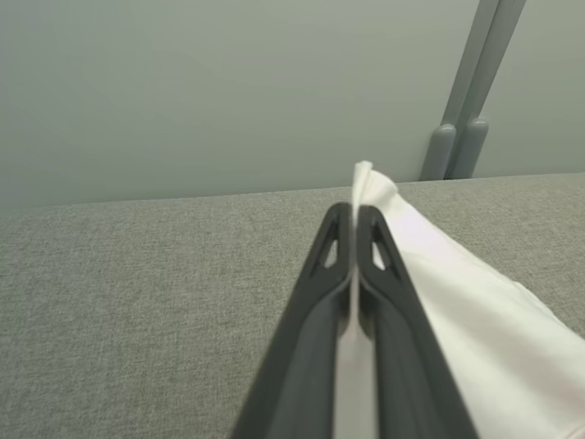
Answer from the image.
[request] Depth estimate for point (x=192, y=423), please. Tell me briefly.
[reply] From the lens, point (x=192, y=423) is about 160 millimetres away.
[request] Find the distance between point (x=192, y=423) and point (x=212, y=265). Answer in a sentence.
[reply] A straight line from point (x=192, y=423) to point (x=212, y=265) would be 77 millimetres long.
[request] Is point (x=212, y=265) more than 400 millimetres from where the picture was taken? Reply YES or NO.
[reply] NO.
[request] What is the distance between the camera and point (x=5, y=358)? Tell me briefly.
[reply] Point (x=5, y=358) appears at a camera distance of 179 millimetres.
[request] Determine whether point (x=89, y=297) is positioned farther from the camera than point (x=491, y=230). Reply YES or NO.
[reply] NO.
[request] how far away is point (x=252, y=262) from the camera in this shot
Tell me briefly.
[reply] The camera depth at point (x=252, y=262) is 218 millimetres.
